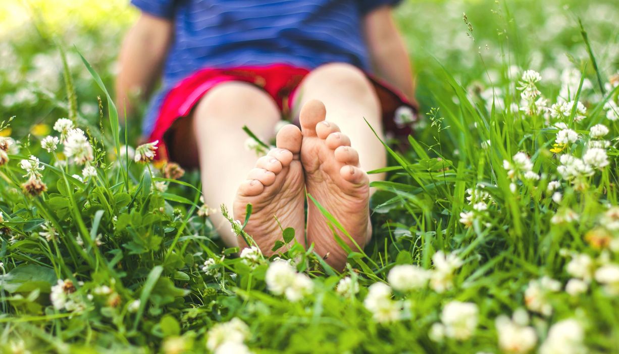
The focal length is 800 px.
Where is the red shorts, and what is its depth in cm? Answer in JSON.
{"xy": [268, 82], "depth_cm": 107.3}
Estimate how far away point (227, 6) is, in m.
1.133
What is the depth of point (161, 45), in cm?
121.8
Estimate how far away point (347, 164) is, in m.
0.758
